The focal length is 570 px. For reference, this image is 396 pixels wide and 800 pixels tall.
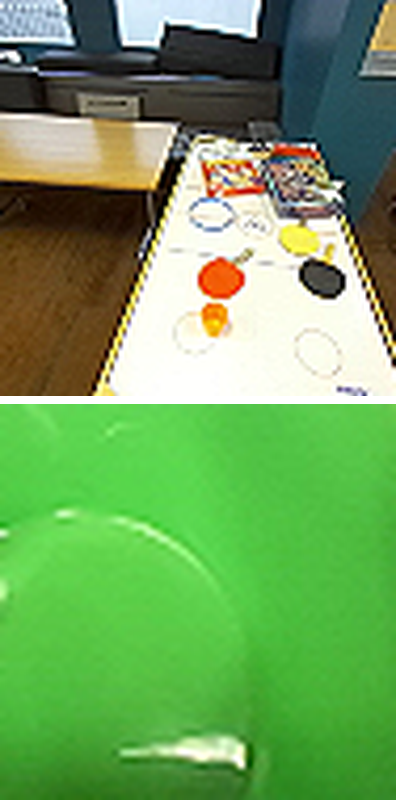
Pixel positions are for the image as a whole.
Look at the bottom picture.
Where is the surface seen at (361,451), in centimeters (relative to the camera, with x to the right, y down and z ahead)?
(2.1, -2.0, 7.9)

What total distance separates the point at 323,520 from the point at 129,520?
99 mm

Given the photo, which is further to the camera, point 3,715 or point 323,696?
point 3,715

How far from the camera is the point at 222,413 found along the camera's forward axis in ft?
0.35

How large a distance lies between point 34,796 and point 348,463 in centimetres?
15.1

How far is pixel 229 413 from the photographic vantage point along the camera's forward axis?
106mm

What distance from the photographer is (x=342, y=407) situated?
0.08 meters

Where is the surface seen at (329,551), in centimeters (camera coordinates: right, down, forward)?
(2.1, -0.8, 9.7)

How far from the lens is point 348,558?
0.09 m

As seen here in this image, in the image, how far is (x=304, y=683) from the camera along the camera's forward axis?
0.376 feet

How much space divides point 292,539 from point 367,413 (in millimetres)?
34

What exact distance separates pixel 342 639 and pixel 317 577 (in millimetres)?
12

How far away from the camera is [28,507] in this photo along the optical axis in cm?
19.0

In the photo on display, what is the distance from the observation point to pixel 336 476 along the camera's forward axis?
0.289 ft

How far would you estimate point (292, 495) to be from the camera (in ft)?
0.33
